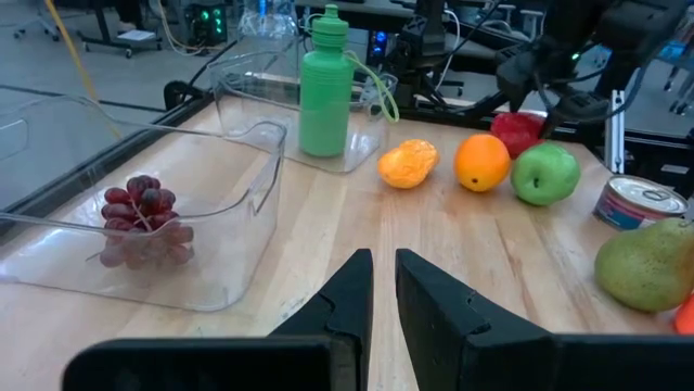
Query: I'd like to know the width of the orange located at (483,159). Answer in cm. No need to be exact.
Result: About 7 cm.
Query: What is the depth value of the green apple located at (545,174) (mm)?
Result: About 426 mm.
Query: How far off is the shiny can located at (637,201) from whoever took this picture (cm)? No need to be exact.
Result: About 42 cm.
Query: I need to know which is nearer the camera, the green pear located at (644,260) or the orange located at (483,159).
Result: The green pear.
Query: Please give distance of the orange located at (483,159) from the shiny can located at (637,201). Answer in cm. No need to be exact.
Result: About 19 cm.
